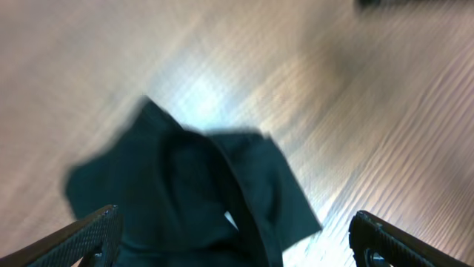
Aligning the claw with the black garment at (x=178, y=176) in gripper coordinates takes 7.0 centimeters left and 10.0 centimeters down.
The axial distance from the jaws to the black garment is 16.4 centimeters.
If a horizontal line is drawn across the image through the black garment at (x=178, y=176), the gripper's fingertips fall below it.
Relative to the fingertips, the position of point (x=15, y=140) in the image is higher.
